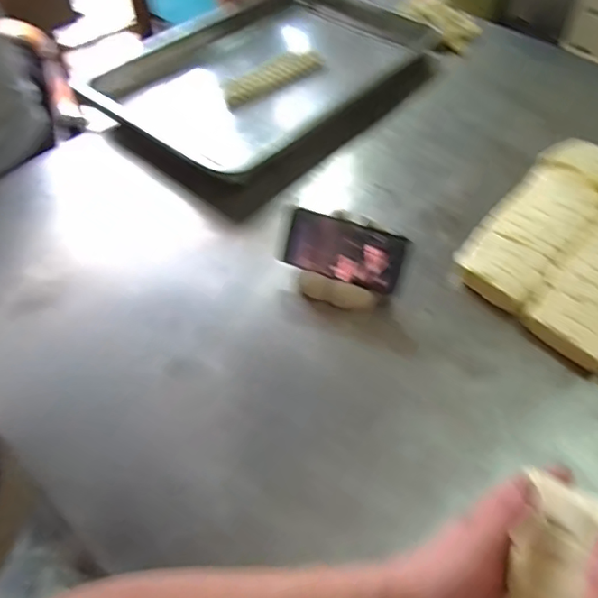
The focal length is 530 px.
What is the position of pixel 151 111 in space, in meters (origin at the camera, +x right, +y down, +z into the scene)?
(-0.303, -0.396, 1.119)

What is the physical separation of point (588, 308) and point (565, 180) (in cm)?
23.5

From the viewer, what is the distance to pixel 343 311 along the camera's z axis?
69.7 centimetres

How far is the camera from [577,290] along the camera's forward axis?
24.70 inches

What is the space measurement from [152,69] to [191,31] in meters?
0.12

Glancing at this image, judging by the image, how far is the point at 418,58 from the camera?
1007mm

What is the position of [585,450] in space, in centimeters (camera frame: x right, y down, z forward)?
(30.5, 15.9, 55.7)

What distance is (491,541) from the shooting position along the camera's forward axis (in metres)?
0.39

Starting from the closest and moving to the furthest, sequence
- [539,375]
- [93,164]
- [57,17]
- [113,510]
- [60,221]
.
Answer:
[113,510] → [539,375] → [93,164] → [60,221] → [57,17]

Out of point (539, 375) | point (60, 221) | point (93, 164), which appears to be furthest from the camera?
point (60, 221)

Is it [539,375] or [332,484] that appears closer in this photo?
[332,484]

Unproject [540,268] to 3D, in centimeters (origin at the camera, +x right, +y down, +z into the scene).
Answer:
(30.8, -4.0, 65.2)

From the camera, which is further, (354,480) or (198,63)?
(198,63)

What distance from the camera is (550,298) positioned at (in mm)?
628

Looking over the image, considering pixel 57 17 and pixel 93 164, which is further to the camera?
pixel 57 17

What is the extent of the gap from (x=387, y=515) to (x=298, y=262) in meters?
0.32

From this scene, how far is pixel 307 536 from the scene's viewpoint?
21.06 inches

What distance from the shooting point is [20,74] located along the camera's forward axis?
3.719ft

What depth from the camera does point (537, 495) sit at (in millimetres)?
396

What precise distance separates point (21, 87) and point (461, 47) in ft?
3.09

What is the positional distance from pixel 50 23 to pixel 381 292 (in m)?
1.77

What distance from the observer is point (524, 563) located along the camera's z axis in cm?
40.2

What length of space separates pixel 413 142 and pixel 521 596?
0.74 metres
